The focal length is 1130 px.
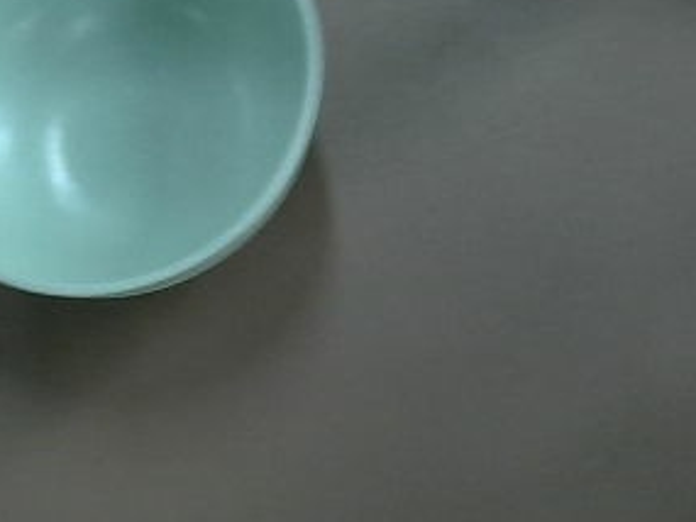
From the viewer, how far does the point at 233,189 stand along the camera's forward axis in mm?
359

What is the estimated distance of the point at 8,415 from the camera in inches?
14.24

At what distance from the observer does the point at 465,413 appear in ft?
1.15

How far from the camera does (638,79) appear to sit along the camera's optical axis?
371mm

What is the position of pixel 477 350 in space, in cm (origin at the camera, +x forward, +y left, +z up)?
(35.4, -4.0, -2.8)

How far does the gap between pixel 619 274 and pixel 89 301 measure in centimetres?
17.0

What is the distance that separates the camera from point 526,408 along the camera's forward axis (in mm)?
348

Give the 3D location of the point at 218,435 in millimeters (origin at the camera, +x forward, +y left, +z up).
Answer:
(354, 41, -55)

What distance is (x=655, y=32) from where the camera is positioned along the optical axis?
375 millimetres

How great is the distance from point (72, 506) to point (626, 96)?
0.721 feet

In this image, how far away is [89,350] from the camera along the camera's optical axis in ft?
1.20

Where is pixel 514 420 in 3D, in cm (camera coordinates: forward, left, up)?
(34.7, -5.1, -4.9)

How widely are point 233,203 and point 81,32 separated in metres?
0.08

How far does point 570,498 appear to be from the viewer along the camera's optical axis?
340 mm

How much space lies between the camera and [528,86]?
374 mm

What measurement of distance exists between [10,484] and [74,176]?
103mm

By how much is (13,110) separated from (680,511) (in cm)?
24.3

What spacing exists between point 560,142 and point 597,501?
113 mm
